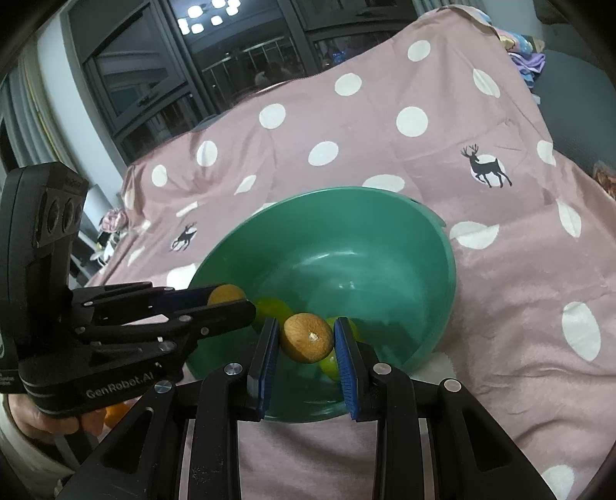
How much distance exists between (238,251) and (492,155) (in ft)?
1.434

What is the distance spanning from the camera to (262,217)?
0.239 m

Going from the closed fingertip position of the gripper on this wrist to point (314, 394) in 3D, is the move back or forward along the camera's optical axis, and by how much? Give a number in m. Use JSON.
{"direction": "forward", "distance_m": 0.032}

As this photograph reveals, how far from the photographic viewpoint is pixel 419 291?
185 millimetres

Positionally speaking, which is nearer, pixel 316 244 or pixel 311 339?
pixel 311 339

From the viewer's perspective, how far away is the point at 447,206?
0.883 ft

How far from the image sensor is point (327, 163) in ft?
1.474

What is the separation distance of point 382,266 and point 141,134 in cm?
153.6

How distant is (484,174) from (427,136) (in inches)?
5.37

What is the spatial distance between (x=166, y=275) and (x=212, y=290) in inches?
8.96

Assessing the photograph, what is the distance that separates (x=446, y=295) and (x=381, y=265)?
0.116 m

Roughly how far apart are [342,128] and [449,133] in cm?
22.8

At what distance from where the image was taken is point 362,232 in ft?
0.759

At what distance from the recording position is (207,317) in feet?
0.399

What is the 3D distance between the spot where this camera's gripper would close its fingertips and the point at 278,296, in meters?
0.122

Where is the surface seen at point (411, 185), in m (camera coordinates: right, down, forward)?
(0.161, -0.119, 0.324)

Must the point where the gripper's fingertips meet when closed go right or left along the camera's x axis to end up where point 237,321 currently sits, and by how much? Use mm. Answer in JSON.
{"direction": "left", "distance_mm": 42}

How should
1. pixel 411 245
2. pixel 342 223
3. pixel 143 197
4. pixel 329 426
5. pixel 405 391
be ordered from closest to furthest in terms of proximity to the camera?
pixel 405 391
pixel 329 426
pixel 411 245
pixel 342 223
pixel 143 197

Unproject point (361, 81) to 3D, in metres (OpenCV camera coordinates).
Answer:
(0.126, -0.413, 0.415)

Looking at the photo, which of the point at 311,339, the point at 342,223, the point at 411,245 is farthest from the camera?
the point at 342,223

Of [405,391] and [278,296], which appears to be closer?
[405,391]

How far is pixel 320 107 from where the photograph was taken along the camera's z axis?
1.529ft

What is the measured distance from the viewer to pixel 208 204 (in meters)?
0.554

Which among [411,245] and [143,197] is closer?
[411,245]

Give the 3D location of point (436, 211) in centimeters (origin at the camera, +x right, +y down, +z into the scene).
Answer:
(16.7, -6.6, 26.7)

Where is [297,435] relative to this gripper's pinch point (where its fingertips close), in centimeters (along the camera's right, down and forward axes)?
(-0.7, 8.9, 1.0)

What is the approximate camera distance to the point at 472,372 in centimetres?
13.1
